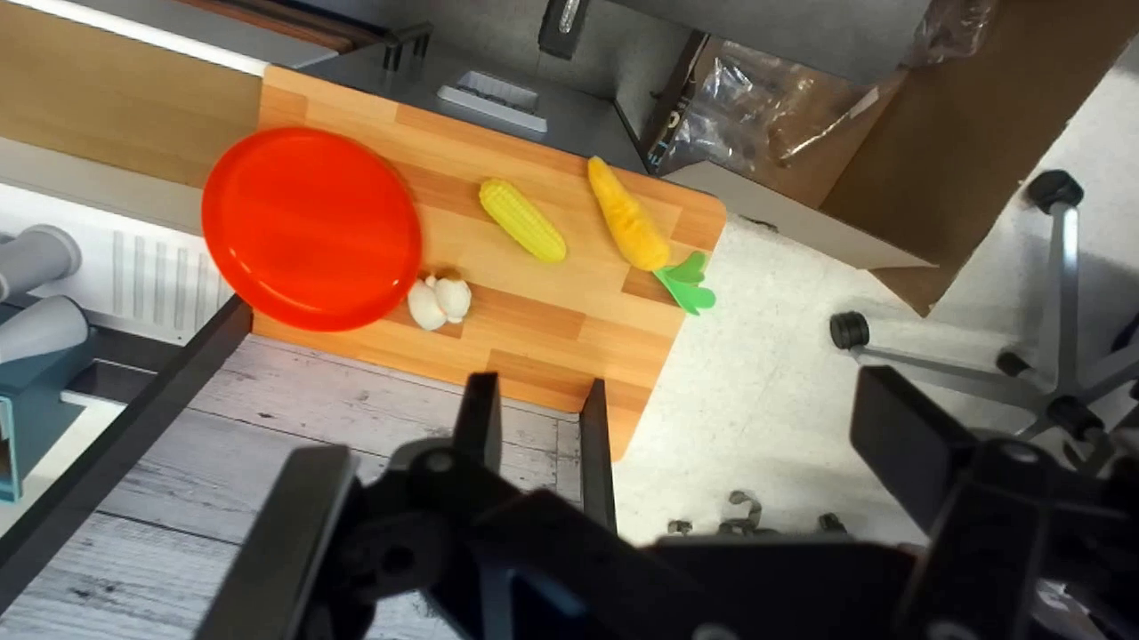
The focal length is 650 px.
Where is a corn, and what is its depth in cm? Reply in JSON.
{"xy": [516, 214], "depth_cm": 53.2}
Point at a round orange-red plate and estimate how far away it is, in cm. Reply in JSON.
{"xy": [310, 223], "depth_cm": 56.4}
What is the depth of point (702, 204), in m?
0.556
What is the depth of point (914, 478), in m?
0.127
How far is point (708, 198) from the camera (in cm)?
55.5
